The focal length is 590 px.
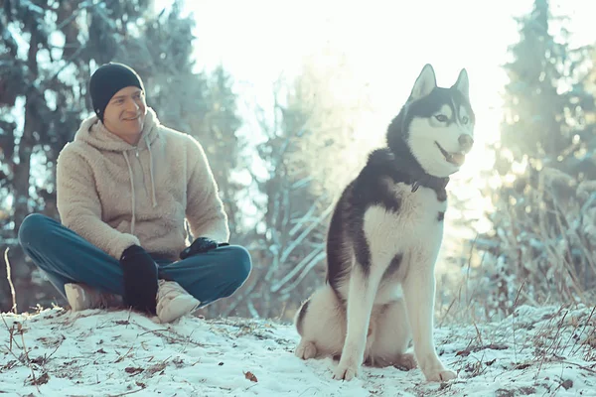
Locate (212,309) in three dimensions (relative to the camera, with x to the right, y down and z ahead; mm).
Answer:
(-1969, 2538, 13438)

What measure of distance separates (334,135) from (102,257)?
1091 cm

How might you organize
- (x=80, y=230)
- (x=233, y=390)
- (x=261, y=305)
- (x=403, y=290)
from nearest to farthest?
(x=233, y=390)
(x=403, y=290)
(x=80, y=230)
(x=261, y=305)

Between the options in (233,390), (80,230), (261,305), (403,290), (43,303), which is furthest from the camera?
(261,305)

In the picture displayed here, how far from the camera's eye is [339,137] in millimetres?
14180

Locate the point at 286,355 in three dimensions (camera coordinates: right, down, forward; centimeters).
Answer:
(-6, 82, 306)

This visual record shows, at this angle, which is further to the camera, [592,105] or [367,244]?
[592,105]

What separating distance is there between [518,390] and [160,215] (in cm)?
261

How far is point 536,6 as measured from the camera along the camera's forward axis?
54.5 ft

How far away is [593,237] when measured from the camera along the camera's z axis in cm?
684

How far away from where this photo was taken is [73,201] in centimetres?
381

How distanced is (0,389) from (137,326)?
119 centimetres

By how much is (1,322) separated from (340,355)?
204cm

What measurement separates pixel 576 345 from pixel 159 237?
261cm

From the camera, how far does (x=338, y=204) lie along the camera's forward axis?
3061 millimetres

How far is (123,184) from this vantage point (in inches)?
156

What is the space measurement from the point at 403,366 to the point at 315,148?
11786mm

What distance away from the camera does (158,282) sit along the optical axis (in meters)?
3.63

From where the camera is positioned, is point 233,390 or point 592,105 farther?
point 592,105

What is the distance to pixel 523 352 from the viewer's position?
296cm

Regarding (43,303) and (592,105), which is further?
(592,105)

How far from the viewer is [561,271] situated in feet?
14.2

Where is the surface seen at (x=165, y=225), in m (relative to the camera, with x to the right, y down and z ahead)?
(-0.91, 0.19, 4.02)
